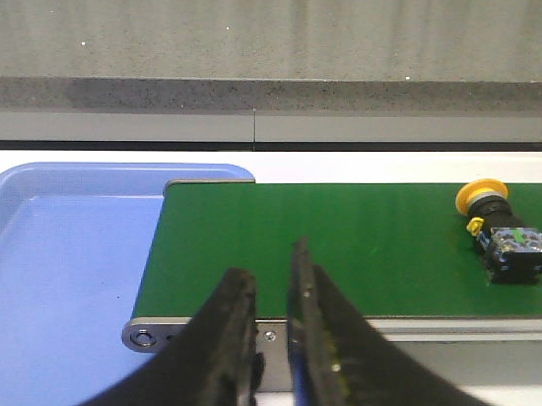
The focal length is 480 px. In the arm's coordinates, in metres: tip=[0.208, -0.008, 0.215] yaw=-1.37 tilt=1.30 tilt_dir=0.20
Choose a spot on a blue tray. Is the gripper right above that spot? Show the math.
Blue tray: pixel (53, 240)
Where the gripper would land: below the image
Gap right in the image ~ -0.190 m
Gap up in the image ~ 0.260 m
Image right, in the arm's axes = (cos(yaw), sin(yaw)) = (cos(-1.37), sin(-1.37)) = (0.199, -0.980)
Image up, in the arm's axes = (-sin(yaw), cos(yaw)) = (0.980, 0.199)
Move = gap right * image right + gap up * image up = -0.190 * (0.199, -0.980) + 0.260 * (0.980, 0.199) = (0.217, 0.238) m
New position = tip + move = (0.208, -0.008) + (0.217, 0.238) = (0.425, 0.230) m
Length of the move = sqrt(0.217**2 + 0.238**2) = 0.322 m
Lined up (within 0.02 m)? 0.322 >= 0.02, so no
